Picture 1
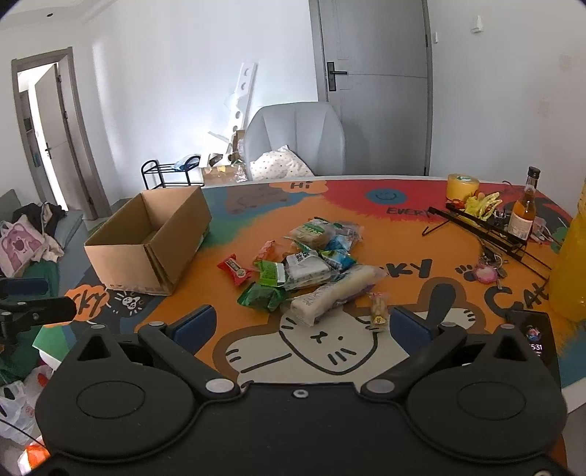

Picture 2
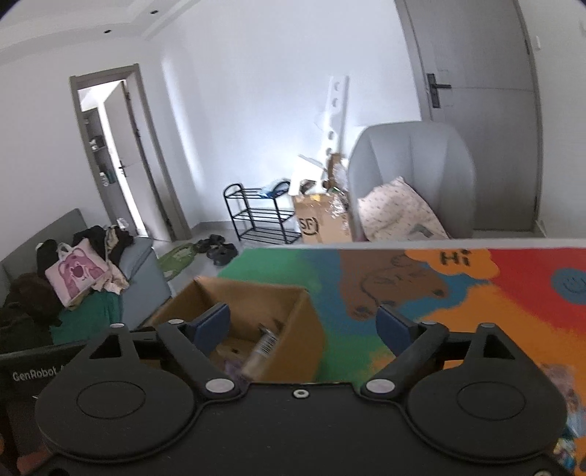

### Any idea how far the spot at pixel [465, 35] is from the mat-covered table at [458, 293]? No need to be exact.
176 cm

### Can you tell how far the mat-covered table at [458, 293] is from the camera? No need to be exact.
33 cm

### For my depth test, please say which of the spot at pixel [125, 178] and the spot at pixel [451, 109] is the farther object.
The spot at pixel [125, 178]

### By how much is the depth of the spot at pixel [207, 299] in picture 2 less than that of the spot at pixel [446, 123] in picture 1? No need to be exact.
118 cm

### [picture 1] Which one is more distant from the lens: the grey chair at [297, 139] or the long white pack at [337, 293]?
The grey chair

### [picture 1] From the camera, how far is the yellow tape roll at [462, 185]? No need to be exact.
52 cm

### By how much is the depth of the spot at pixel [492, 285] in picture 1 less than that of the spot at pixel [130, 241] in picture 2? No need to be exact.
117 cm

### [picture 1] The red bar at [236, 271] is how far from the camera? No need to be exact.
40 cm

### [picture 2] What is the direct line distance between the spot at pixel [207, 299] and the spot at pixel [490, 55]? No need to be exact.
195 cm

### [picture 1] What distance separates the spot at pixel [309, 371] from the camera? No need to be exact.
27 cm

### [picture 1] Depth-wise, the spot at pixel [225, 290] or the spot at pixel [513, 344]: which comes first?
The spot at pixel [513, 344]

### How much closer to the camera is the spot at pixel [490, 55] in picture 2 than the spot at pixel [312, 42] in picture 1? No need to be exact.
53 cm

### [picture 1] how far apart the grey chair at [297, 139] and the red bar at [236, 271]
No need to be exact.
99 cm

